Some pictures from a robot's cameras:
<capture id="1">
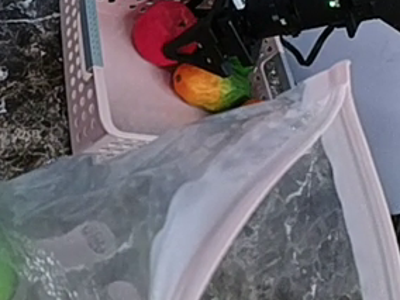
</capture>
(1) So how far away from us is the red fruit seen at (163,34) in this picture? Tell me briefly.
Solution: Close to 533 mm.
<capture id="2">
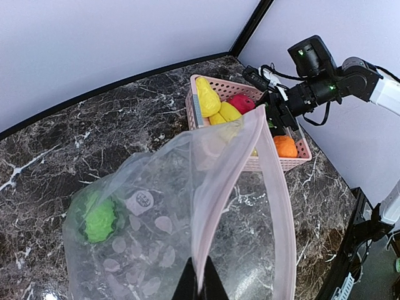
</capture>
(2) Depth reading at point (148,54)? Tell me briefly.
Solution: 507 mm.
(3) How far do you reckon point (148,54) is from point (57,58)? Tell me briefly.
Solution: Best guess: 241 mm.
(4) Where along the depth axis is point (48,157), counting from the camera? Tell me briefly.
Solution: Maybe 340 mm.
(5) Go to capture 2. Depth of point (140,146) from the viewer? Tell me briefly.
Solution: Estimated at 423 mm.
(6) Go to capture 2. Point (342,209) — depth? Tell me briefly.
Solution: Maybe 549 mm.
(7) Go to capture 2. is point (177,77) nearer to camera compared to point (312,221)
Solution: no
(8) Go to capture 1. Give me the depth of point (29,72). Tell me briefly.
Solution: Close to 452 mm.
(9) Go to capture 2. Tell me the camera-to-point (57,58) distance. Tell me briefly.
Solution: Around 326 mm.
